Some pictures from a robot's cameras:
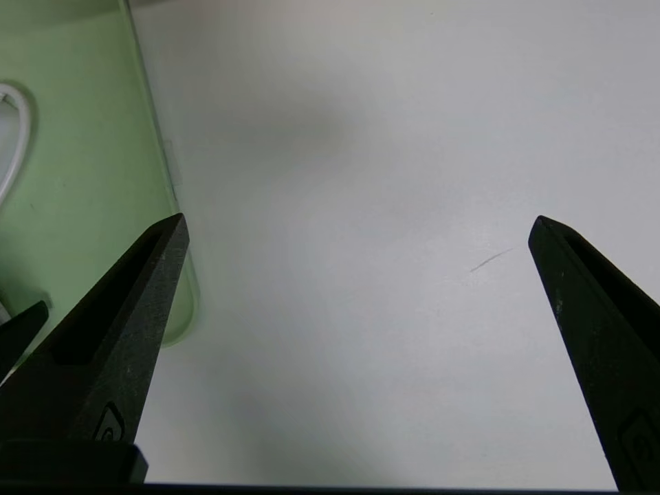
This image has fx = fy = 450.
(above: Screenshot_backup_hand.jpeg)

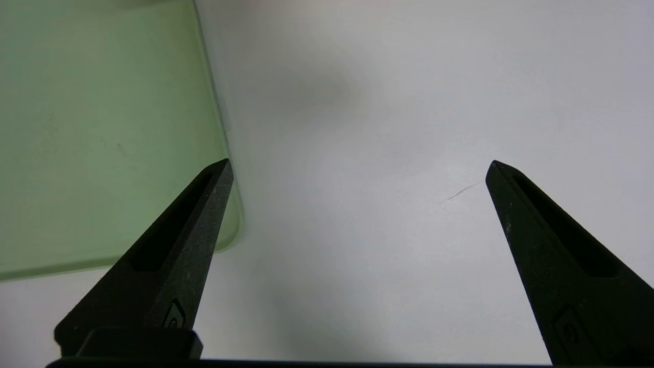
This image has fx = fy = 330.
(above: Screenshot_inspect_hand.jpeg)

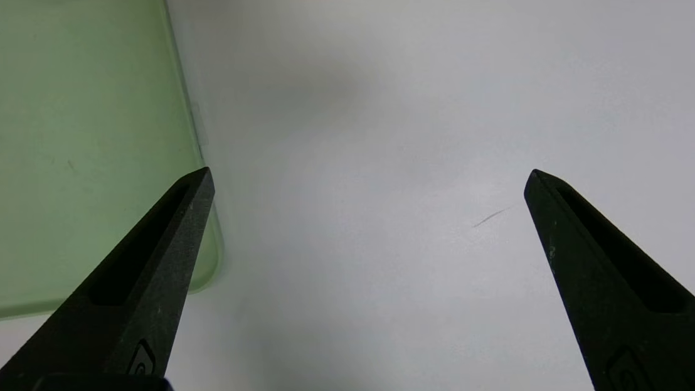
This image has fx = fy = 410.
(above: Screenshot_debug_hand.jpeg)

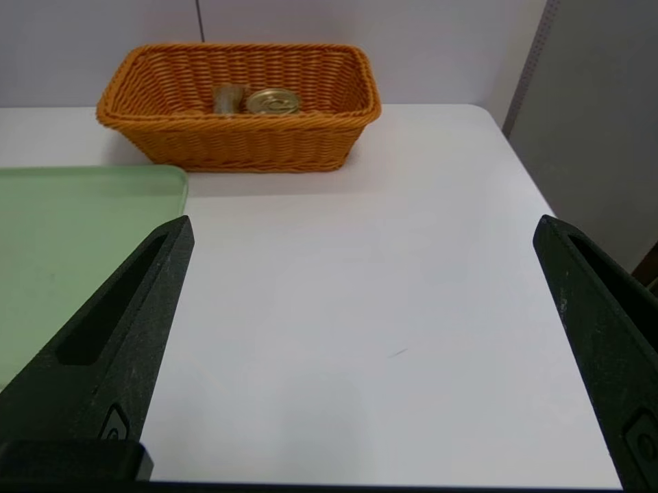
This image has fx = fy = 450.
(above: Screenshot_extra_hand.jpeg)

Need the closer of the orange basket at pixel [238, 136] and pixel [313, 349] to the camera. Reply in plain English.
Pixel [313, 349] is closest.

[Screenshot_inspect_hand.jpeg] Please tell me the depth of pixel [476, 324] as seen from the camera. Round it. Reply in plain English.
Pixel [476, 324] sits about 13 inches away.

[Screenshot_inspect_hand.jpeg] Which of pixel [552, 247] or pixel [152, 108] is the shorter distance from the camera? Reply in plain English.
Pixel [552, 247], it seems.

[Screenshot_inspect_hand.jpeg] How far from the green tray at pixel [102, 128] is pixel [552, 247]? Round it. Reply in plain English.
About 14 inches.

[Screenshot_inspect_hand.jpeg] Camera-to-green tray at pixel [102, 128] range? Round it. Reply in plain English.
The camera is 12 inches from the green tray at pixel [102, 128].

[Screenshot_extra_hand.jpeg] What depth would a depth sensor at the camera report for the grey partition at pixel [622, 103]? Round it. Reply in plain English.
Depth: 30 inches.

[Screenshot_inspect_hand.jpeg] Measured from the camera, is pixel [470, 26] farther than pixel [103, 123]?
no

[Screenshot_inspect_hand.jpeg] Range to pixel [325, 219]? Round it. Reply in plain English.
The camera is 12 inches from pixel [325, 219].

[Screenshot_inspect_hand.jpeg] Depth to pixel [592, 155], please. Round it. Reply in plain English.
Estimated at 11 inches.

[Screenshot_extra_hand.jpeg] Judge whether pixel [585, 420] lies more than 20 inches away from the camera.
no

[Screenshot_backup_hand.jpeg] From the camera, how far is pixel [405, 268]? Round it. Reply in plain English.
About 12 inches.

